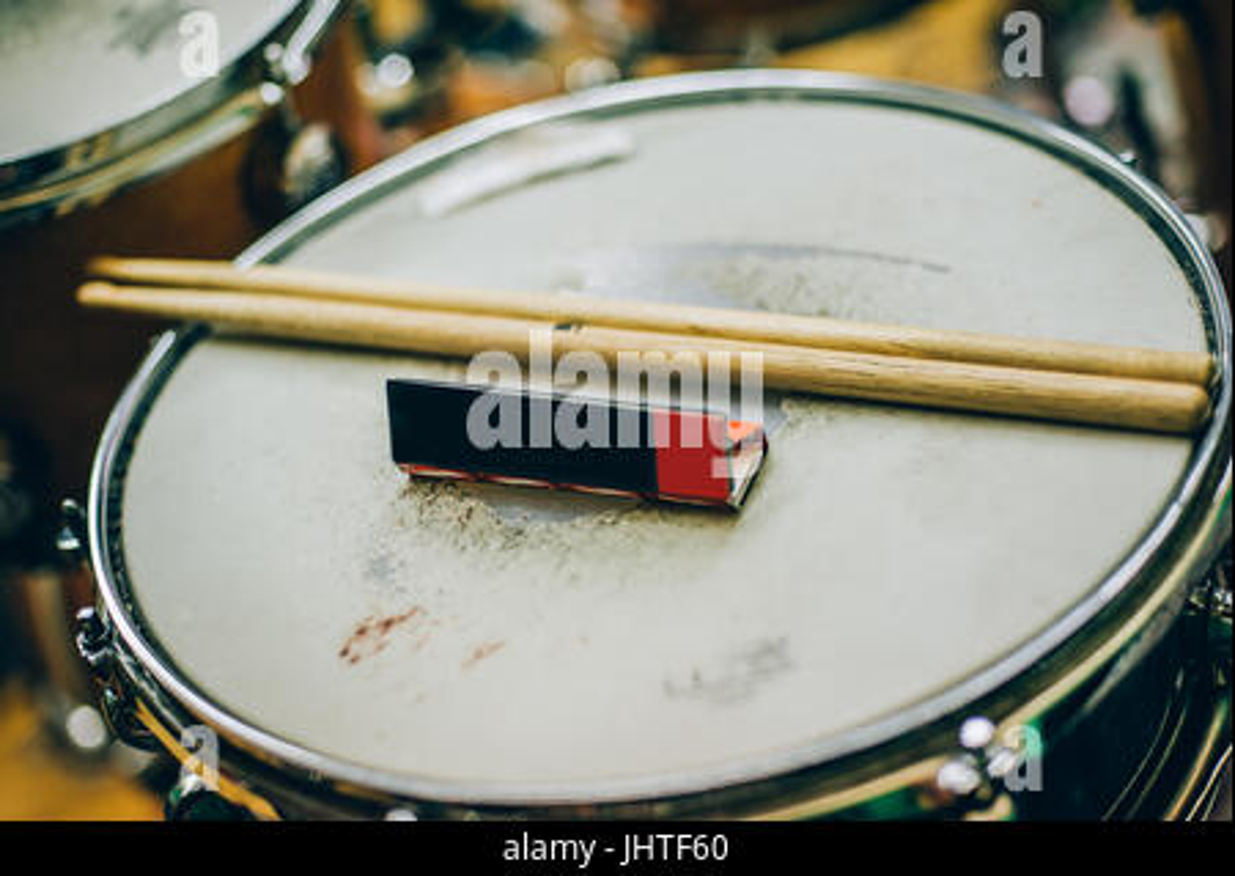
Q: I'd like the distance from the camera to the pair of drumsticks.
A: 649 millimeters.
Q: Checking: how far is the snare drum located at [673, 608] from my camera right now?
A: 584 millimeters.
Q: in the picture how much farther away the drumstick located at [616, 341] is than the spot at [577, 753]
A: 94 millimeters.
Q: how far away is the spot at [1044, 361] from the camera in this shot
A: 608 millimeters.
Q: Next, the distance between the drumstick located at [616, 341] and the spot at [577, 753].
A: 155 millimeters.
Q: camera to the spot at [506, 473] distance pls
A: 627 millimeters.
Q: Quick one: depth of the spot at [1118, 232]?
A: 664 millimeters.
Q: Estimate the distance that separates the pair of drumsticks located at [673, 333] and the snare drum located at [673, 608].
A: 108 millimeters.
